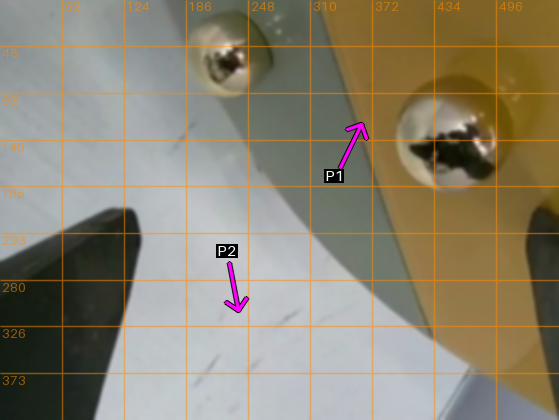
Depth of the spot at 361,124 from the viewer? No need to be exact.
7 inches
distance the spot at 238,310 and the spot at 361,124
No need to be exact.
6 inches
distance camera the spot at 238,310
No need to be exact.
12 inches
